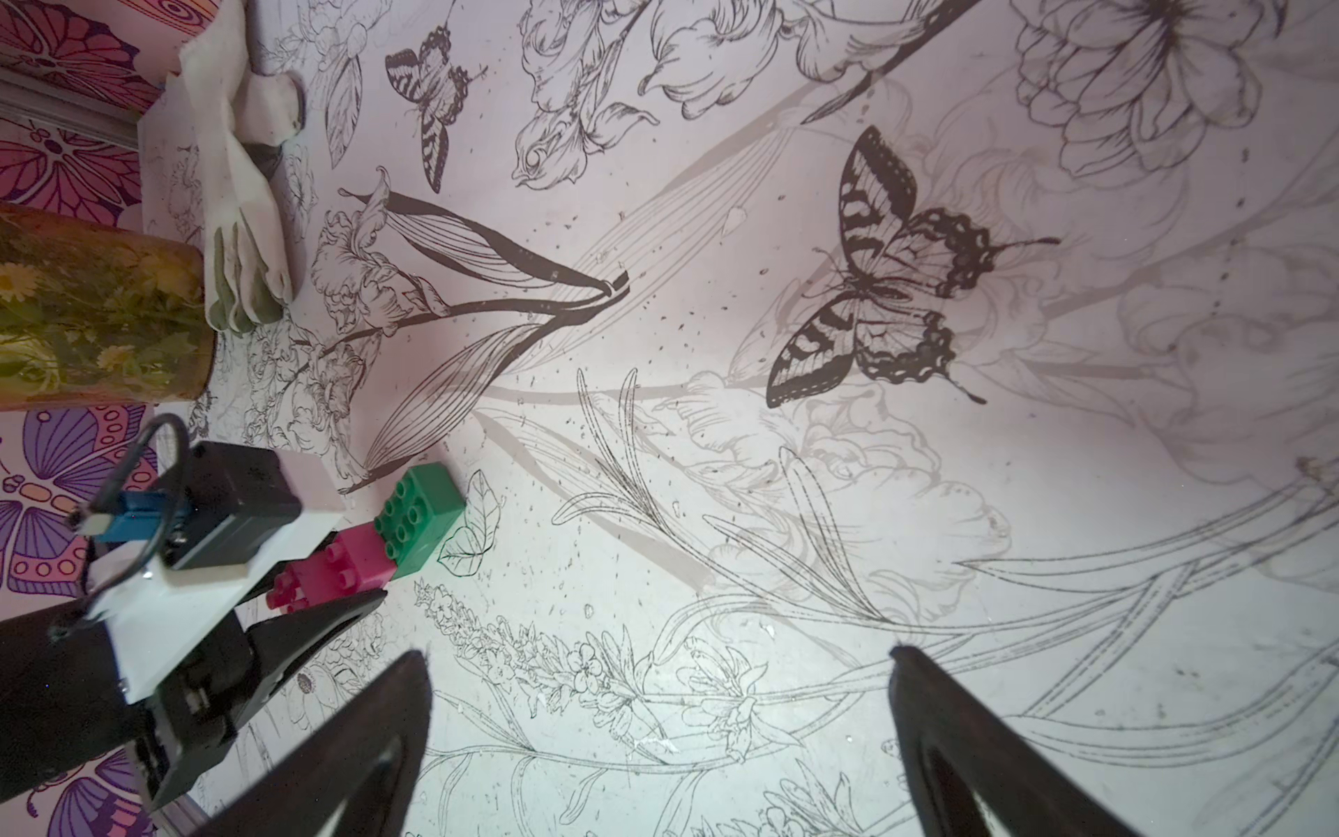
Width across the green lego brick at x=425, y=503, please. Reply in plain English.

The breadth of the green lego brick at x=425, y=503 is about 3.5cm.

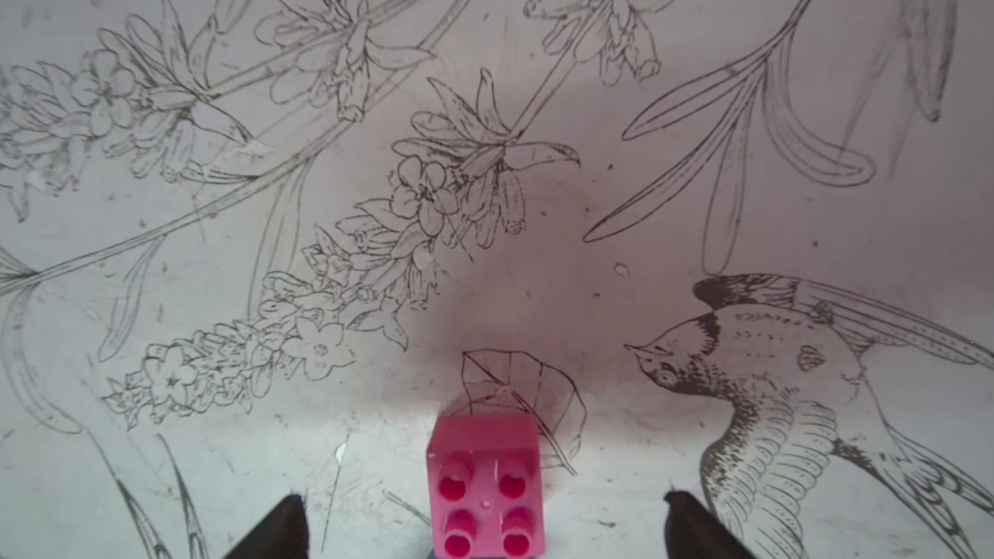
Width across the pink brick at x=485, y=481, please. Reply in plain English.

The breadth of the pink brick at x=485, y=481 is about 3.1cm.

